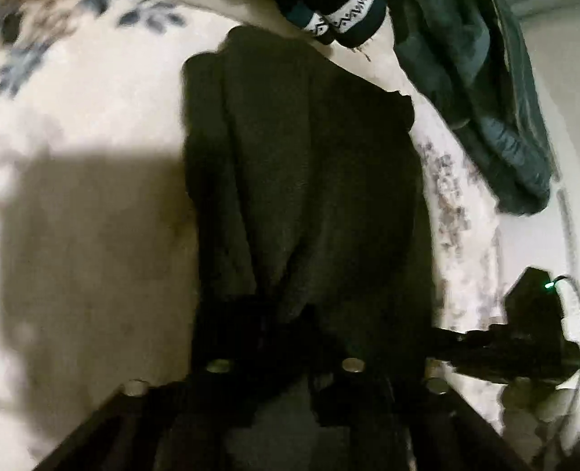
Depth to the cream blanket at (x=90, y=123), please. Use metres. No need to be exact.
0.10 metres
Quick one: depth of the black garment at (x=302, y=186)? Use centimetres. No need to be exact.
15 centimetres
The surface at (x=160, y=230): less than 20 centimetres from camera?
yes
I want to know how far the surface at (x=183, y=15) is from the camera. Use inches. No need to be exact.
5 inches
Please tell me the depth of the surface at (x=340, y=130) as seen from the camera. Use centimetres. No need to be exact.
20 centimetres
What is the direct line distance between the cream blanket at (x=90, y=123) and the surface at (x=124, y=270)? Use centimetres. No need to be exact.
7 centimetres
